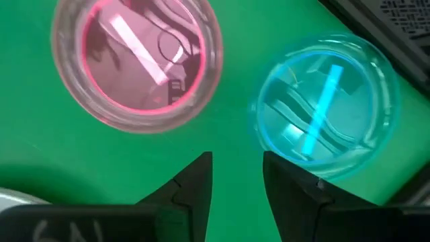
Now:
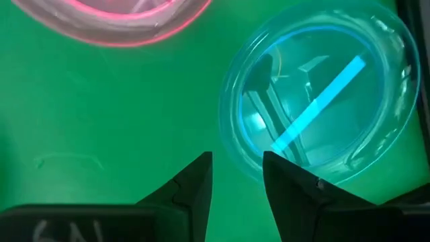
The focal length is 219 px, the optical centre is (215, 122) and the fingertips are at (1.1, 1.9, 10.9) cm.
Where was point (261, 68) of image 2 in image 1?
[275, 85]
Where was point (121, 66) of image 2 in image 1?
[177, 138]
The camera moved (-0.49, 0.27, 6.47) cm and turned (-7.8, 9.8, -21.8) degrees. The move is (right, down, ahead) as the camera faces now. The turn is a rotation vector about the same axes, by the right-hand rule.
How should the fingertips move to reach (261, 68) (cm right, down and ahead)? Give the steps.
Match in image 1: (275, 85)
Lens distortion: small
Without the rotation = (275, 85) rotated by (7.8, -9.8, 21.8) degrees = (253, 74)
Parallax in x = 253 - 261 = -8 px, too small to triangulate
Depth: about 17.7 cm
Right of the camera = (x - centre x) * depth / focal length = (261 - 215) * 17.7 / 219 = 3.7 cm
Down from the camera = (y - centre y) * depth / focal length = (68 - 122) * 17.7 / 219 = -4.4 cm
From the fingertips = (right, down, depth) - fingertips = (3.7, -4.4, 17.7) - (1.1, 1.9, 10.9) = (2.6, -6.3, 6.8) cm
Between the fingers? no
